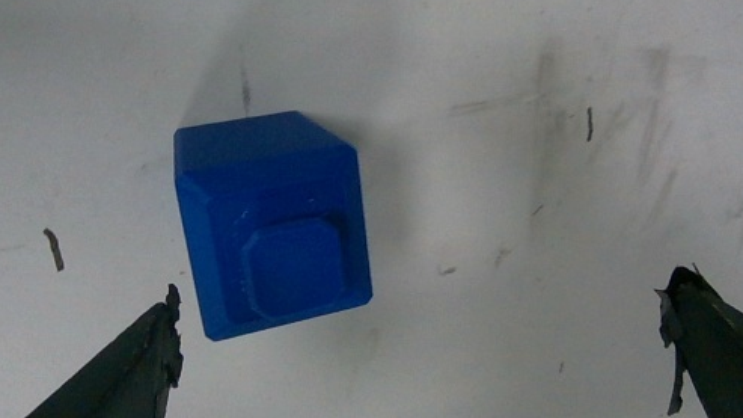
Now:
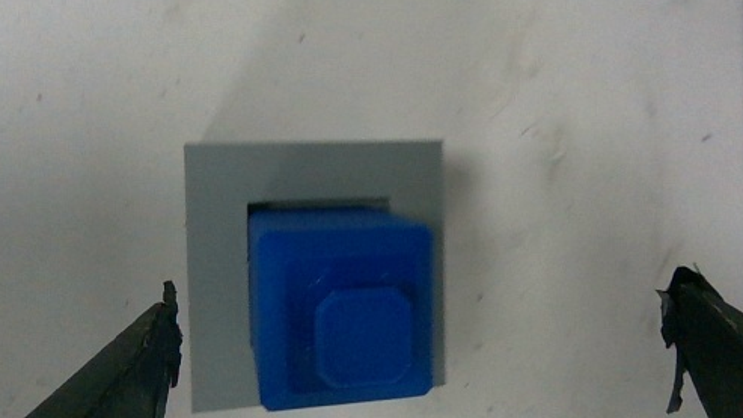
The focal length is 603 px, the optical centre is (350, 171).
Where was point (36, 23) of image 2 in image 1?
out of view
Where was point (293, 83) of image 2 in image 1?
out of view
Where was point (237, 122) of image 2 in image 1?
out of view
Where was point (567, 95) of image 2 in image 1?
out of view
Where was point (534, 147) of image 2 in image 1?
out of view
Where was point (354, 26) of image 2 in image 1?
out of view
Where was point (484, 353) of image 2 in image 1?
out of view
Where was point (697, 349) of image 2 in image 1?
on the gripper
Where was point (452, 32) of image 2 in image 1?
out of view
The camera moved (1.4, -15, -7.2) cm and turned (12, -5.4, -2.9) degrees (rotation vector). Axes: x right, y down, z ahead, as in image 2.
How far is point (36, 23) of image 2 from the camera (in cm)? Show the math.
Match in image 1: out of view, so can't triangulate
Estimated depth ≈ 25.6 cm
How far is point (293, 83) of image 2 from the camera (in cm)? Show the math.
Match in image 1: out of view, so can't triangulate
Estimated depth ≈ 28.0 cm
